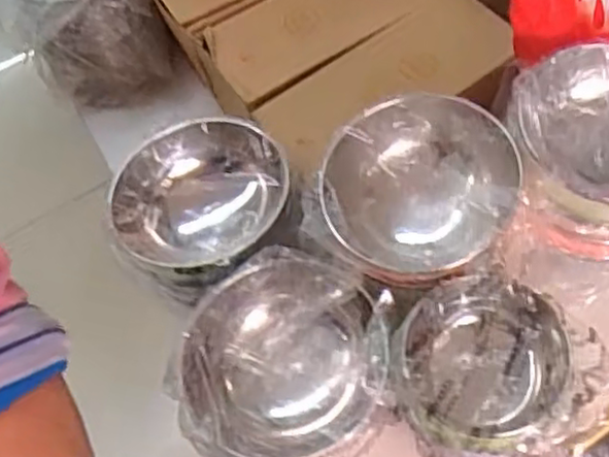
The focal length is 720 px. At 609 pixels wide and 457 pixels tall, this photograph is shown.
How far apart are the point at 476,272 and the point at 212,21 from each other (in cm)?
45.1

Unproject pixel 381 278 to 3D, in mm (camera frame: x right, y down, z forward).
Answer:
(62, 39, 569)

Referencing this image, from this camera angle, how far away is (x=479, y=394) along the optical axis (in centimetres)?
51.3

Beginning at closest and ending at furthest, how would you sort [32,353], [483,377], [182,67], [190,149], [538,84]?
[32,353]
[483,377]
[538,84]
[190,149]
[182,67]

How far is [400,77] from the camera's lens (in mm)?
750

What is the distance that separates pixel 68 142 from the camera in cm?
94.8

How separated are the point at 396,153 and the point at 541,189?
0.136 metres

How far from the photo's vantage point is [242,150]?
68.1 cm

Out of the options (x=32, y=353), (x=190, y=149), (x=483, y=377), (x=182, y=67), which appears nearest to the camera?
(x=32, y=353)

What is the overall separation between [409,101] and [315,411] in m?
0.267

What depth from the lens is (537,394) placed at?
0.492m

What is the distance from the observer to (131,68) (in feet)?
2.899

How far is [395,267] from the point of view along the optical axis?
556mm

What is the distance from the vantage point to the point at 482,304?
0.541 metres

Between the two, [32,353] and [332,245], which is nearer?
[32,353]

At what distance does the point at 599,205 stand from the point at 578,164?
93 mm

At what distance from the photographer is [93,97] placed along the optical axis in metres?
0.916

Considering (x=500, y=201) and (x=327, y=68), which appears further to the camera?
(x=327, y=68)

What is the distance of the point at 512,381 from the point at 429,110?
24.0 centimetres

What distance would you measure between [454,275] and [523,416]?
0.113m

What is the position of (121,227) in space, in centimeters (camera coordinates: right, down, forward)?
(-15.2, -0.2, 64.9)

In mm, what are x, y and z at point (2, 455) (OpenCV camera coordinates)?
(-138, 105, 372)

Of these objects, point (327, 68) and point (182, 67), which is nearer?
point (327, 68)
